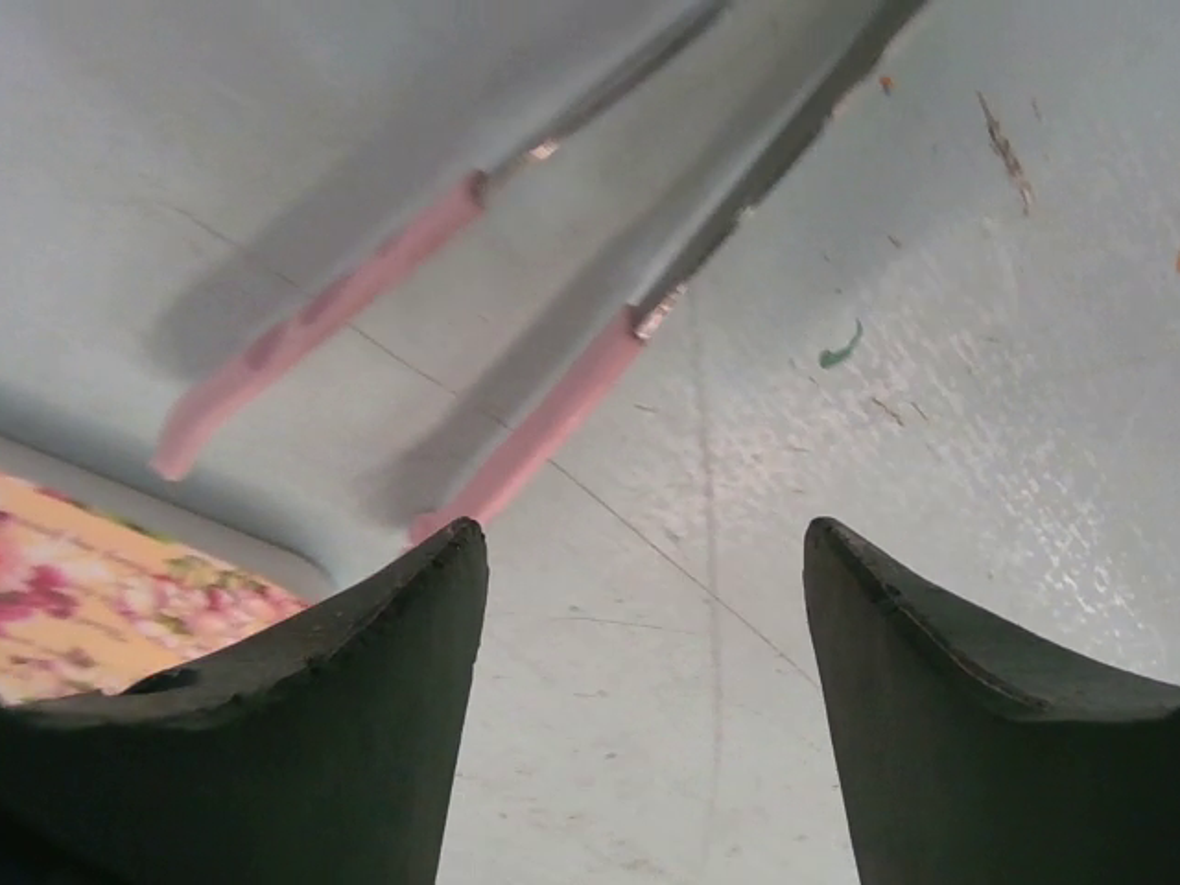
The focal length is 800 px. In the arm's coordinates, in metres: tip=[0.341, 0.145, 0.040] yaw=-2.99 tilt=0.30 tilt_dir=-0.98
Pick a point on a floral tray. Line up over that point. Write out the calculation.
Floral tray: pixel (23, 585)
Going straight down, the gripper lands at: (665, 428)
Error right in the picture ≈ -0.189 m
Error up in the picture ≈ -0.064 m
Picture right, in the arm's axes = (cos(yaw), sin(yaw)) = (cos(-2.99), sin(-2.99)) = (-0.989, -0.151)
Picture up, in the arm's axes = (-sin(yaw), cos(yaw)) = (0.151, -0.989)
Move = error right × picture right + error up × picture up = -0.189 × (-0.989, -0.151) + (-0.064) × (0.151, -0.989) = (0.177, 0.092) m
Goal = tip + move = (0.341, 0.145) + (0.177, 0.092) = (0.518, 0.237) m
Distance to move = √(0.177² + 0.092²) = 0.199 m
Lined up before the move (within 0.02 m)? 0.199 ≥ 0.02, so no
